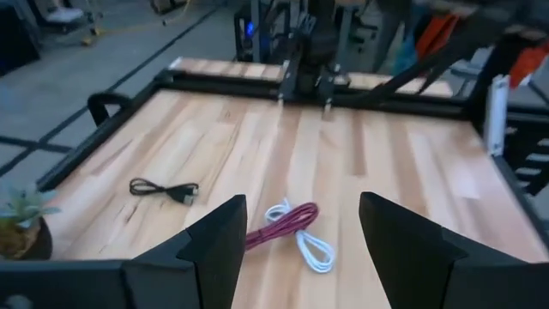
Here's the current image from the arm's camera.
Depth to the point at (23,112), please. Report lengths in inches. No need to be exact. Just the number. 80
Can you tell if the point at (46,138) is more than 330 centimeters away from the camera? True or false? False.
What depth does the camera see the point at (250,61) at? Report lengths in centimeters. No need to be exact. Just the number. 248
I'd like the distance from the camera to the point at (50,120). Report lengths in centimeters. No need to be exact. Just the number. 197
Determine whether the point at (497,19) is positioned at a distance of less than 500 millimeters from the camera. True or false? True.
